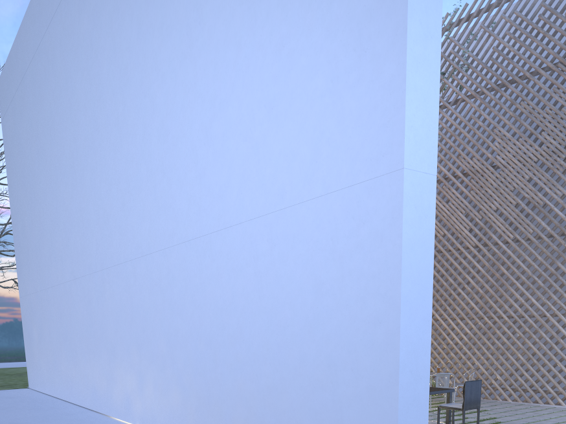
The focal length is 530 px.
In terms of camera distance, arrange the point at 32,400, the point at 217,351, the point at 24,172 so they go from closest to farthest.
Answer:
1. the point at 217,351
2. the point at 32,400
3. the point at 24,172

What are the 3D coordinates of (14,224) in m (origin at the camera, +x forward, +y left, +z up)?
(8.30, 3.93, -0.17)

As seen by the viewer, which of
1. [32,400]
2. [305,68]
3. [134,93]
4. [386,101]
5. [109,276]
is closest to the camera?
[386,101]

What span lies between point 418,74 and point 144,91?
2520mm

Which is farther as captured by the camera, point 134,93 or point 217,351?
point 134,93

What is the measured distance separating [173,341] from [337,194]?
187 centimetres

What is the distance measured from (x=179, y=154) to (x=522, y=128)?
16.8ft

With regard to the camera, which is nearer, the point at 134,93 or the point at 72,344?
the point at 134,93

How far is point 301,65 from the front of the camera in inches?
112

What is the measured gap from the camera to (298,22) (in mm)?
2909

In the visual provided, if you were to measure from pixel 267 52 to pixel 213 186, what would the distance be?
0.76 m

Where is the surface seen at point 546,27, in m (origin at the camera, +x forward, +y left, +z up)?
(7.49, -3.03, 1.94)

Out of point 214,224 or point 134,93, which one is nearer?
point 214,224

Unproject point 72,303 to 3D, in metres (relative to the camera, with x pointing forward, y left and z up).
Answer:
(5.91, 2.31, -0.93)

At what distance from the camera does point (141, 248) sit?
171 inches

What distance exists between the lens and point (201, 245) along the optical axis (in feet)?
11.6

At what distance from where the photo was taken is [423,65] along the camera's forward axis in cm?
238

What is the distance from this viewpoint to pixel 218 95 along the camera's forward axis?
3473 millimetres

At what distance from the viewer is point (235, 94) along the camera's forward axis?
10.9ft

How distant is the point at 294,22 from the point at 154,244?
1860mm

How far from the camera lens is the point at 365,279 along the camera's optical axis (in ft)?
7.62

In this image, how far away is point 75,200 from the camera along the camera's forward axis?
5.77 meters

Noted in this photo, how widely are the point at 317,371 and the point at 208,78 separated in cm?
188
